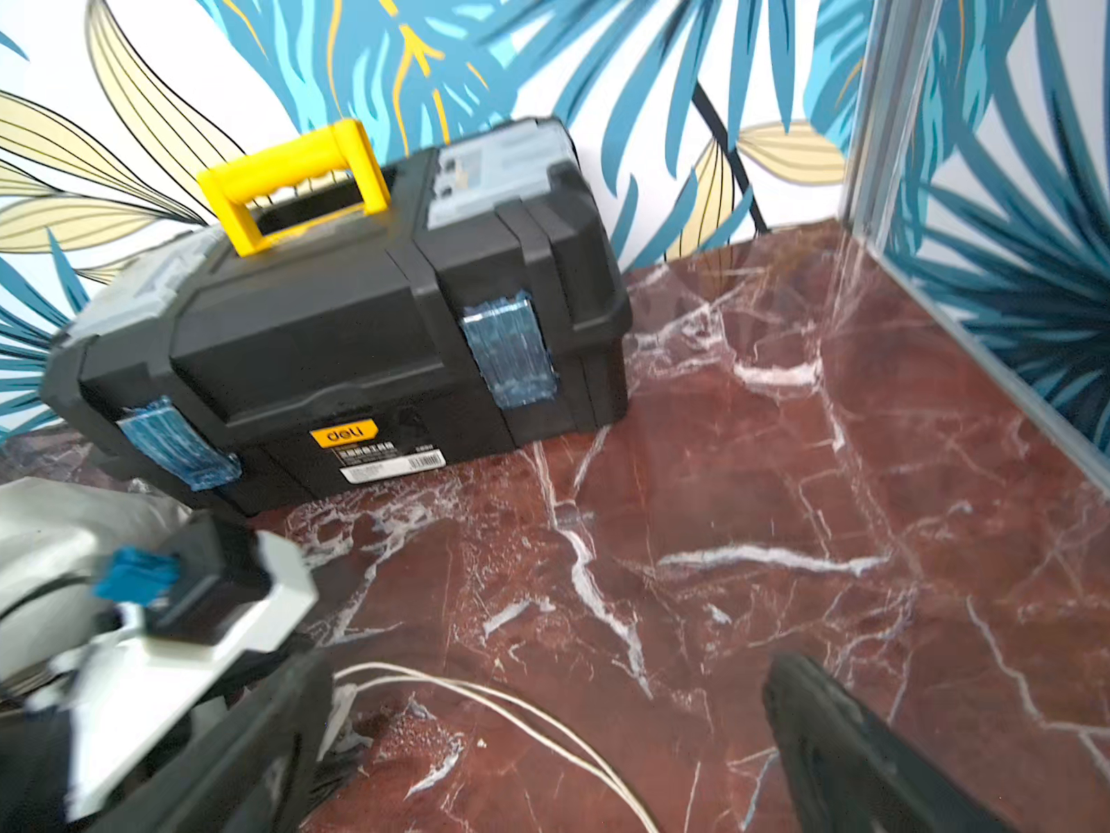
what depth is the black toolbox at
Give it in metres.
0.322 m.

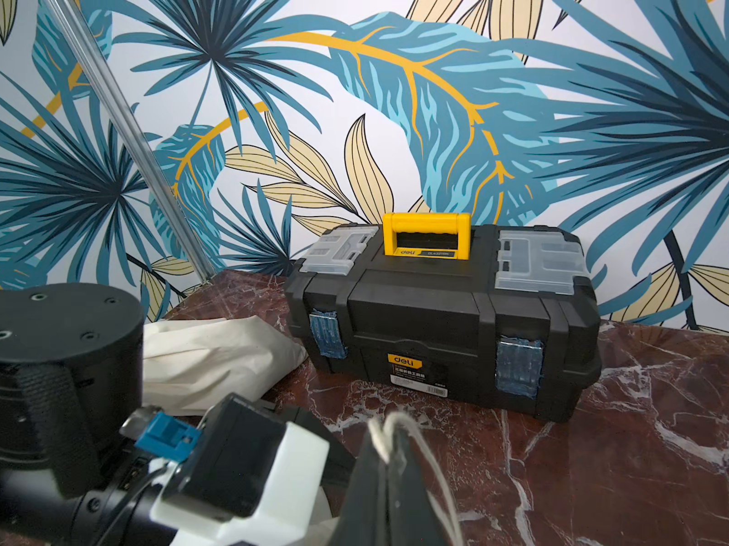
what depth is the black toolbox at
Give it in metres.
0.347 m.

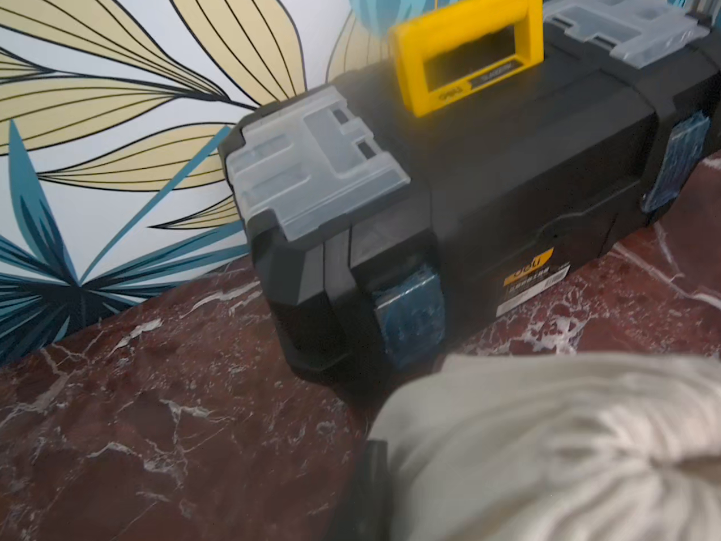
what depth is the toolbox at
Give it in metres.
0.236 m.

